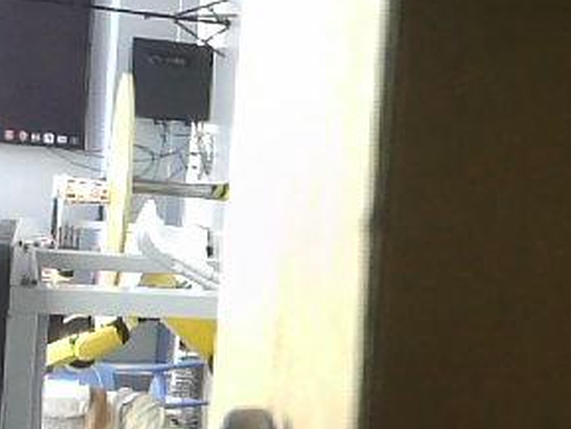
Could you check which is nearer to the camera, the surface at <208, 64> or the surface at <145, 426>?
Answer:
The surface at <145, 426>.
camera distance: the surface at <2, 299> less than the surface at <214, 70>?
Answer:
Yes.
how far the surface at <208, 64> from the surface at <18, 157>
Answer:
1.10 metres.
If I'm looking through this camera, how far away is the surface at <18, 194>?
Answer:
5.08 metres.
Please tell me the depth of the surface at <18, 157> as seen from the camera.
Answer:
5.06 metres.
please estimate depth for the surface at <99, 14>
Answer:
5.04 metres.
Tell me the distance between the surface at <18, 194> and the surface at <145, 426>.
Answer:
1.46 metres.
